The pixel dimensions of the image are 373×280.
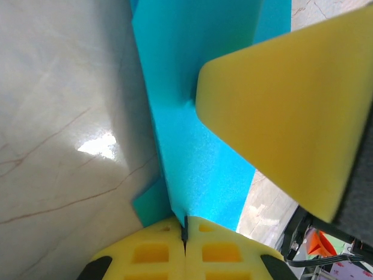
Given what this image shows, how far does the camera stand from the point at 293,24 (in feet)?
0.431

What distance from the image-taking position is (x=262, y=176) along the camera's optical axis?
0.165 m

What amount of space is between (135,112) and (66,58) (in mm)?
22

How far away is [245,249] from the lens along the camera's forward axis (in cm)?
6.5

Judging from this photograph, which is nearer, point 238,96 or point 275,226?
point 238,96

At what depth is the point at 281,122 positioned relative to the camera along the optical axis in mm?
44

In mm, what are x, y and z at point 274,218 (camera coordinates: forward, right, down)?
(233, 86, 77)

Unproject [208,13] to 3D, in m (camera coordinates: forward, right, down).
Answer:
(0.067, 0.006, -0.036)

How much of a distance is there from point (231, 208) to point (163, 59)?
0.091 meters

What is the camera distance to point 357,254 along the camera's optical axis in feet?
1.045

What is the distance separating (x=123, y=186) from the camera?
0.067 meters

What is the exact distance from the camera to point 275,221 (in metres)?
0.242

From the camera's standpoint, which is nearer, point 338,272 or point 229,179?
point 229,179

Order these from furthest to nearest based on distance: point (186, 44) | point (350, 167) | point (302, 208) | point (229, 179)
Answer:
1. point (302, 208)
2. point (229, 179)
3. point (186, 44)
4. point (350, 167)

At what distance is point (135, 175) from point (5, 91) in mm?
38

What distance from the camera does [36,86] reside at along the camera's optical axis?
0.043m

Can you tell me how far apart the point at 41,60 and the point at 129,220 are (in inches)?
1.98
